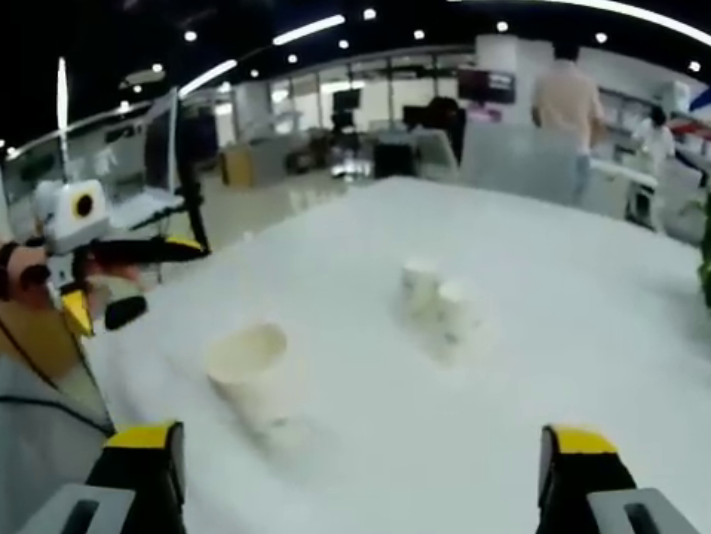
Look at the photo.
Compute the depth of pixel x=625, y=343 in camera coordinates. 31.9 cm.
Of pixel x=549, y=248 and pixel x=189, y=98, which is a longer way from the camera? Pixel x=189, y=98.
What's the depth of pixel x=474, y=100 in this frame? 253.7 cm.
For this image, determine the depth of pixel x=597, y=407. 24.5 cm.
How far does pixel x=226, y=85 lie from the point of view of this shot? 483.7 cm.
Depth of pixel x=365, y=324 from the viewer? 42.2 cm.
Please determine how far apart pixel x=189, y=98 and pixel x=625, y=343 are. 636.7 cm.
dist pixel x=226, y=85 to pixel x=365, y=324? 613.9 cm.
